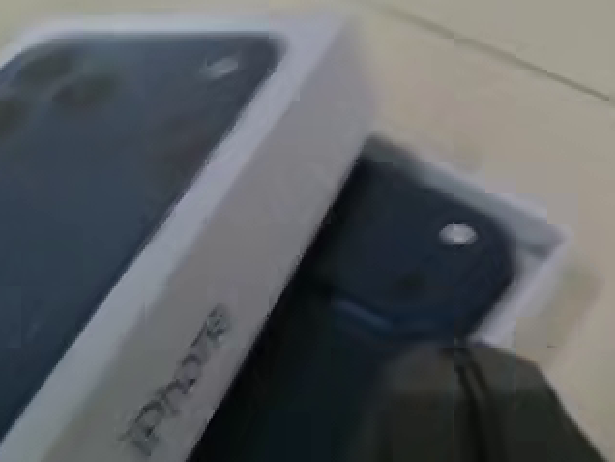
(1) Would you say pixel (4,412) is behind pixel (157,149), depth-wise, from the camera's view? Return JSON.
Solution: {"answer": false}
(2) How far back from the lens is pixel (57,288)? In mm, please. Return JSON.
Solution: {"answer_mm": 124}
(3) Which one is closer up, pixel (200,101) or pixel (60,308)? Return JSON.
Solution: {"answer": "pixel (60,308)"}
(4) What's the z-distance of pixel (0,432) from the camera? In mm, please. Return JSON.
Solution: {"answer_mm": 105}
